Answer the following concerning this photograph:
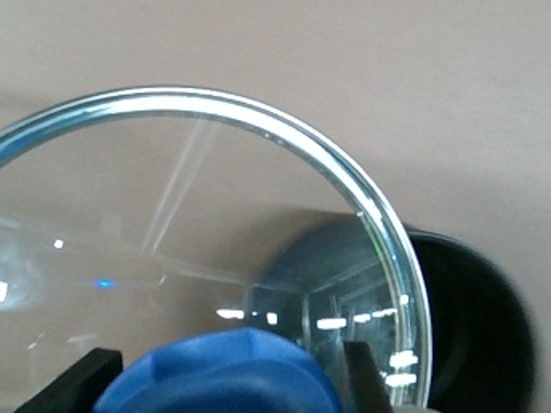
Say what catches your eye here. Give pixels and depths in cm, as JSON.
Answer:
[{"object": "pot", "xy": [478, 328], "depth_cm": 37.8}, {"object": "lid", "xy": [133, 232], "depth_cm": 38.5}]

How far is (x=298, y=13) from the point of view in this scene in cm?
38.9

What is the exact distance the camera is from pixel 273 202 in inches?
15.66

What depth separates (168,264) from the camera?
39.3cm

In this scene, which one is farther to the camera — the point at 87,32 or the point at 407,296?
the point at 87,32

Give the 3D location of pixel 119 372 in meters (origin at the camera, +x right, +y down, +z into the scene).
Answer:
(-0.040, 0.042, 0.160)

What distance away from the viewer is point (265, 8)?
1.266ft

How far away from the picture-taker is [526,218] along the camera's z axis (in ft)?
1.43

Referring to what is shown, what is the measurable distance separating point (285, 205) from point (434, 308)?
0.11 m

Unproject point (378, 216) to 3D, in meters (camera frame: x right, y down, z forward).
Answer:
(0.033, 0.003, 0.202)

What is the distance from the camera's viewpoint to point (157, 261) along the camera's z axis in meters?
0.39

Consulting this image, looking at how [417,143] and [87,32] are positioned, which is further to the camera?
[417,143]

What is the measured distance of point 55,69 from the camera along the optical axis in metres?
0.37

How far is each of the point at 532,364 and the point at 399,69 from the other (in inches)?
7.68

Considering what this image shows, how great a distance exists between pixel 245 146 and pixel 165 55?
0.08m

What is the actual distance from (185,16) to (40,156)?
0.400ft

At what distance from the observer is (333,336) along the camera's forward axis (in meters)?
0.23

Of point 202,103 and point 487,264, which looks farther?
point 487,264
